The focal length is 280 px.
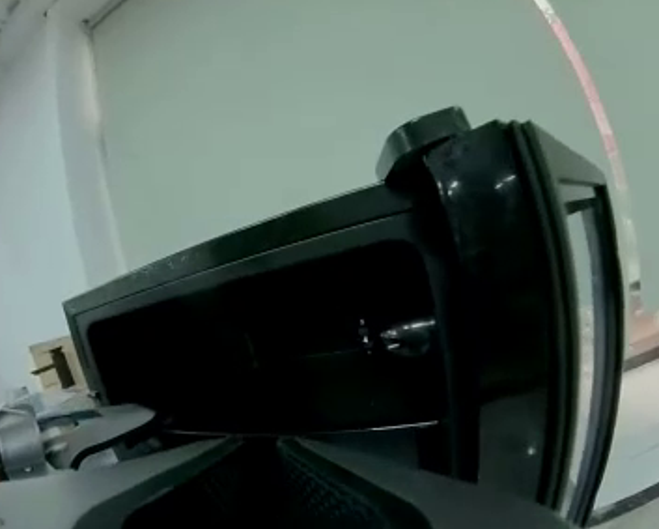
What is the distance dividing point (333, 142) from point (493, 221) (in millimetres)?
737

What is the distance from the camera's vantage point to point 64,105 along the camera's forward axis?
757 millimetres

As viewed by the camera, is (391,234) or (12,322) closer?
(391,234)

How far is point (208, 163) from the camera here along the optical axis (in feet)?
2.770

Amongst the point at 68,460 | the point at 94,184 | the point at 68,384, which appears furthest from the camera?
the point at 94,184

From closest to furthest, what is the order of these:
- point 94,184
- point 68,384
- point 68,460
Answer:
point 68,460, point 68,384, point 94,184

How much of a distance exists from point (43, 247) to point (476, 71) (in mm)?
1602

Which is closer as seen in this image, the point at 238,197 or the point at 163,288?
the point at 163,288

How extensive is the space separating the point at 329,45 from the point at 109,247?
1.023 metres

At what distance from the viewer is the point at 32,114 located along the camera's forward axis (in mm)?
757

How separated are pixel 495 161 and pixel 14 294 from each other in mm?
1792

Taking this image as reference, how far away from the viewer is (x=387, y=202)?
0.153 metres

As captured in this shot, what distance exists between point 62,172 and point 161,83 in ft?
1.621

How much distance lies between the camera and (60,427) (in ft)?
0.399

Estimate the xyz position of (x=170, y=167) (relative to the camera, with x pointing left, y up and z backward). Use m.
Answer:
(0.534, 0.356, -0.871)

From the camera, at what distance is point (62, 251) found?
0.764 metres

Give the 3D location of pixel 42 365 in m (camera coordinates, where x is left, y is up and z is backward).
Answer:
(1.166, -0.387, -0.739)

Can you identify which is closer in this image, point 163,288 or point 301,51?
point 163,288

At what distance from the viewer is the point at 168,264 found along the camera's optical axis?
0.592 ft

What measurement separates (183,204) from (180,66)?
51.7cm

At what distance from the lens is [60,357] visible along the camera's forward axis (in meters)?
0.717

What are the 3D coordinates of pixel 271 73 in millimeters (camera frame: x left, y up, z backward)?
(152, 586, -783)

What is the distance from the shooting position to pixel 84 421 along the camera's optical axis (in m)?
0.137
